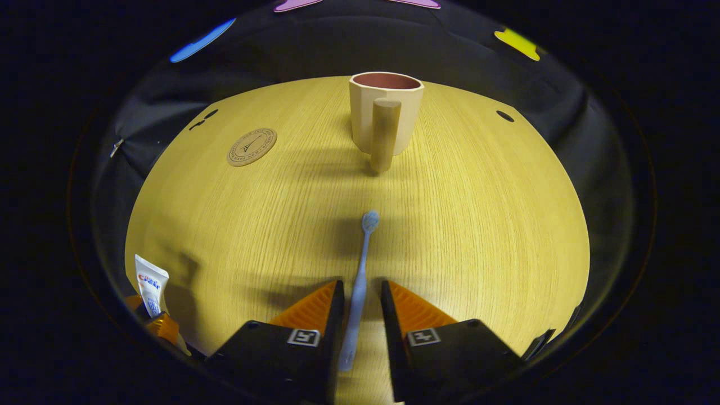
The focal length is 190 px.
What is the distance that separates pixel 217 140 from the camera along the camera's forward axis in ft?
0.839

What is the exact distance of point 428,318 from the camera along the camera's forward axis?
0.276 feet

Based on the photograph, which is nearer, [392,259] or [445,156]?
[392,259]

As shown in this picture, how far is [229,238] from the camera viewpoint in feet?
0.533

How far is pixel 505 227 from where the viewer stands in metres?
0.167

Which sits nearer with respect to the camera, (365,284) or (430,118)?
(365,284)

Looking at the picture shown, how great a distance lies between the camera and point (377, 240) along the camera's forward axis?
0.165 m

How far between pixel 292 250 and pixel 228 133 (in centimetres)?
31.7

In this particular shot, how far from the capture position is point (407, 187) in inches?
7.64

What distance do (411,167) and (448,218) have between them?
8.1 centimetres

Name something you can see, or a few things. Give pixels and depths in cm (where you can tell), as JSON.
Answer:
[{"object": "coaster", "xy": [251, 147], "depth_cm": 23.3}, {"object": "toothbrush", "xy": [360, 280], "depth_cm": 14.3}, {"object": "cup", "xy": [386, 115], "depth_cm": 11.8}, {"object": "toothpaste tube", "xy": [151, 292]}]

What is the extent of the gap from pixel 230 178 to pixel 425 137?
293 millimetres

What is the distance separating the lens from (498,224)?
0.556 ft

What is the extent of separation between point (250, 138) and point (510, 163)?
44.6 cm

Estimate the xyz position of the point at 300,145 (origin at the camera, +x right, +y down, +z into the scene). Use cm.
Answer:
(-8.4, -9.7, 22.9)

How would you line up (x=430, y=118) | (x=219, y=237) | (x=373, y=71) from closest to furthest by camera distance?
(x=219, y=237) < (x=430, y=118) < (x=373, y=71)

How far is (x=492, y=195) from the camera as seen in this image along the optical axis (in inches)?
7.44

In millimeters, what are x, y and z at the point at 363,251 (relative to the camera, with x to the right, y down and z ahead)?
(2, 45, 157)
